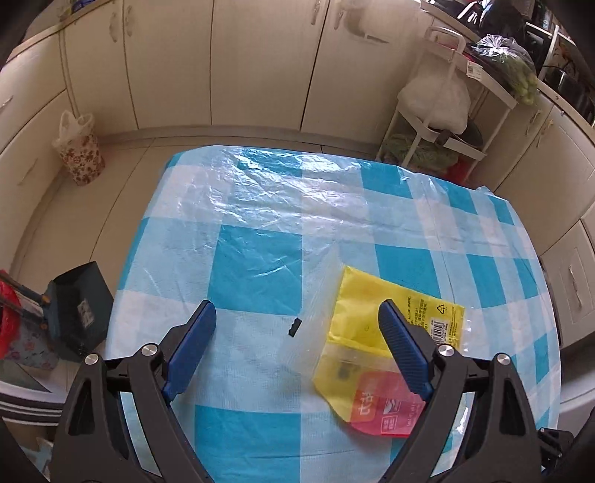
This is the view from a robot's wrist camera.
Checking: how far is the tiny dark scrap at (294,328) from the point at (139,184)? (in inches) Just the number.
33.5
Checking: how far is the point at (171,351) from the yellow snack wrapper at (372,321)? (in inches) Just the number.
4.2
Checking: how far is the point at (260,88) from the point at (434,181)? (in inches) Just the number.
28.4
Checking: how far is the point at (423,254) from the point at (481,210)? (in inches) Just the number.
5.8
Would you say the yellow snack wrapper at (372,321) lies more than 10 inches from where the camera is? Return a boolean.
False
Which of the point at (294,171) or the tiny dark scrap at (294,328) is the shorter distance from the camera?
tiny dark scrap at (294,328)
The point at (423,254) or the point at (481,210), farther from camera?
point at (481,210)
